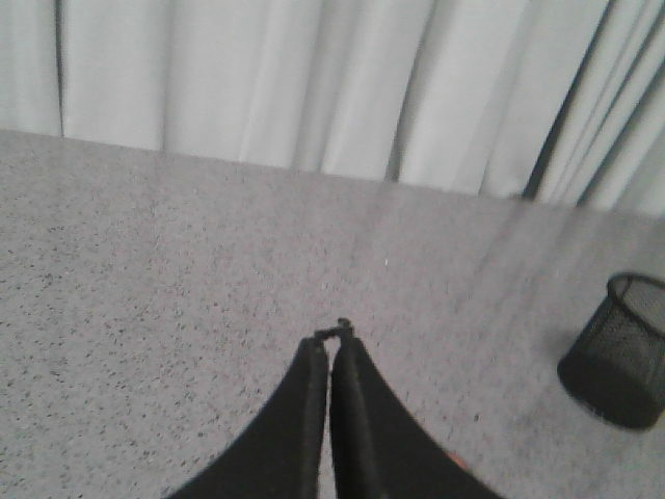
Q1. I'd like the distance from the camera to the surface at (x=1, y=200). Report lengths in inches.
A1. I'd say 17.5 in.

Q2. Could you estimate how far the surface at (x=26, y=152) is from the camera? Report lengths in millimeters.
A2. I'd estimate 516 mm.

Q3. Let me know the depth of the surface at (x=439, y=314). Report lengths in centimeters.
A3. 47.1 cm or so.

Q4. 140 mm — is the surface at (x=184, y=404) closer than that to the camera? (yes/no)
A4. No.

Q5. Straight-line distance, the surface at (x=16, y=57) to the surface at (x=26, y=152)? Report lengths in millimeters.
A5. Just about 91 mm.

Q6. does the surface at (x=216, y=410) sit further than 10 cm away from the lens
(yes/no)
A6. Yes.

